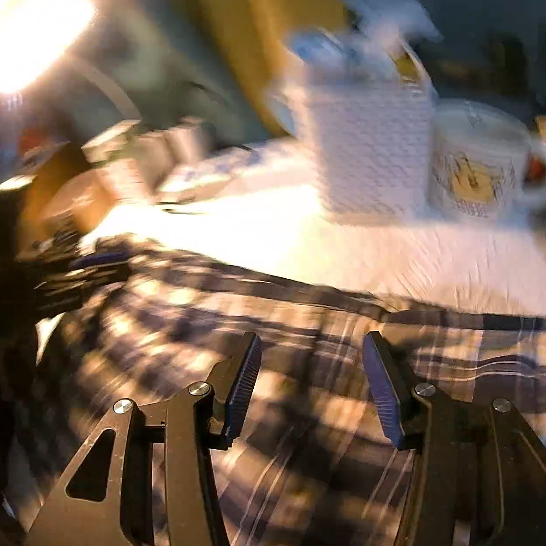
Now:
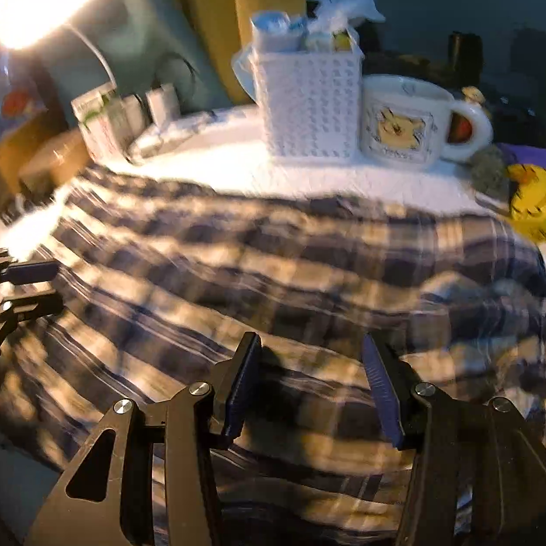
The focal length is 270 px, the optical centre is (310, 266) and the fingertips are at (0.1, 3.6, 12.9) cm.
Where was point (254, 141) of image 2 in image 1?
[301, 184]
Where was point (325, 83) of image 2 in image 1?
[389, 129]
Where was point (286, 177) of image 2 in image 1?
[344, 239]
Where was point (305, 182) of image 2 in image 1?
[366, 246]
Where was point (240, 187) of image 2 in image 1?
[292, 251]
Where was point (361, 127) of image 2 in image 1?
[431, 178]
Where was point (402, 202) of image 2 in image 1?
[474, 278]
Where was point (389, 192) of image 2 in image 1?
[462, 260]
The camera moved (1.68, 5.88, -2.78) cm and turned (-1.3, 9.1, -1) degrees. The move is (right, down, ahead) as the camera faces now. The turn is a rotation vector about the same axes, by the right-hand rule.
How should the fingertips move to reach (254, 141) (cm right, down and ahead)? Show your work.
In image 1: (301, 184)
Lens distortion: too large to triangulate
Depth ~ 29.4 cm
Right of the camera ~ -6.7 cm
Down from the camera ~ -15.1 cm
Offset = (right, down, depth) - fingertips = (-6.7, -15.1, 29.4) - (0.1, 3.6, 12.9) = (-6.8, -18.7, 16.5) cm
Would the fingertips close on that exact spot? no
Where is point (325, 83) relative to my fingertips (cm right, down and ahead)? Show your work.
In image 1: (389, 129)
Lens distortion: too large to triangulate
Depth ~ 18.7 cm
Right of the camera ~ 1.2 cm
Down from the camera ~ -15.3 cm
Offset = (right, down, depth) - fingertips = (1.2, -15.3, 18.7) - (0.1, 3.6, 12.9) = (1.1, -18.9, 5.8) cm
Would the fingertips close on that exact spot? no
